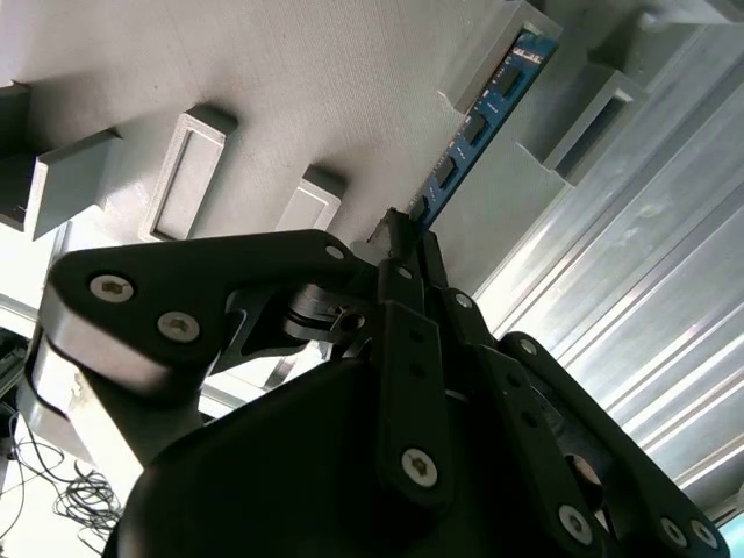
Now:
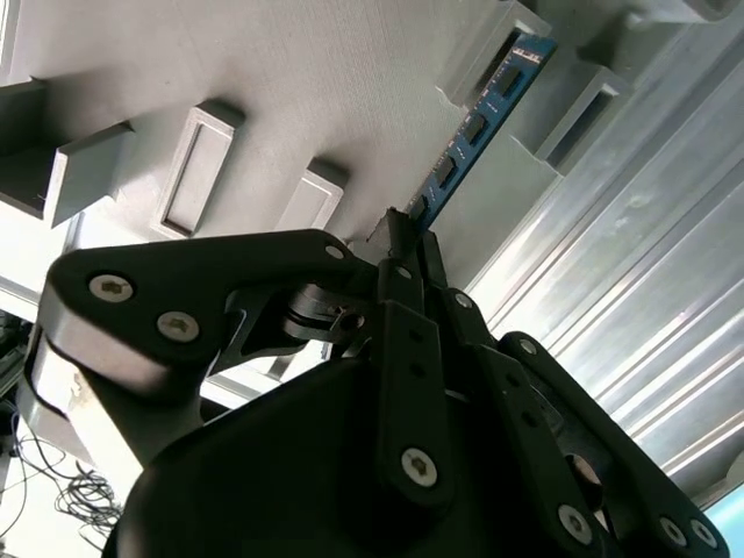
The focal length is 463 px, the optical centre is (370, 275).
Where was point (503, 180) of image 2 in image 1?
[509, 189]
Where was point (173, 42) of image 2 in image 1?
[162, 44]
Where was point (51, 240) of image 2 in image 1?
[38, 249]
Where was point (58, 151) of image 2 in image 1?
[38, 160]
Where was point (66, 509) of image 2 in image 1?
[65, 512]
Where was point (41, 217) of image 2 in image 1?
[22, 230]
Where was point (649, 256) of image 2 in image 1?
[660, 267]
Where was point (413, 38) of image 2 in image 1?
[414, 40]
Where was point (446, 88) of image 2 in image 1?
[449, 93]
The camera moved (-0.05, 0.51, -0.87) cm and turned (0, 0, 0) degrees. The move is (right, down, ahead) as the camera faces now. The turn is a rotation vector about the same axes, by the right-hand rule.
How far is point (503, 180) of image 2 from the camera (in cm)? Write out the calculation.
Same point in image 1: (509, 189)
Lens distortion: small
With the camera's turn undone = (509, 189) rotated by (0, 0, 0) degrees = (509, 189)
Shift in y = 189 − 180 = 9 px, too small to triangulate
Depth ≈ 19.0 cm
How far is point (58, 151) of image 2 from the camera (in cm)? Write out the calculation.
Same point in image 1: (38, 160)
Lens distortion: small
With the camera's turn undone = (38, 160) rotated by (0, 0, 0) degrees = (38, 160)
Shift in x = 38 − 58 = -20 px
Pixels from centre = 38 − 370 = -332 px
Depth = (focal length × move right − pixels from centre × move ahead) ÷ shift = (463 × (-0.05) − (-332) × (-0.87)) ÷ (-20) = (-23.15 − 288.84) ÷ (-20) = -311.99 ÷ (-20) = 15.6 cm
